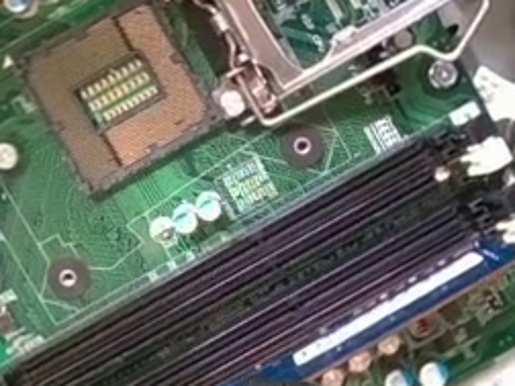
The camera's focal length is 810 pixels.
Prompt: Based on the image, is the square processor socket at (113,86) less than 7.3cm across? Format: JSON
Response: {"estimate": true}

Prompt: State which way the square processor socket must move sideways for it to be horizontally centred in the photo. Format: JSON
Response: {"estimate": "right"}

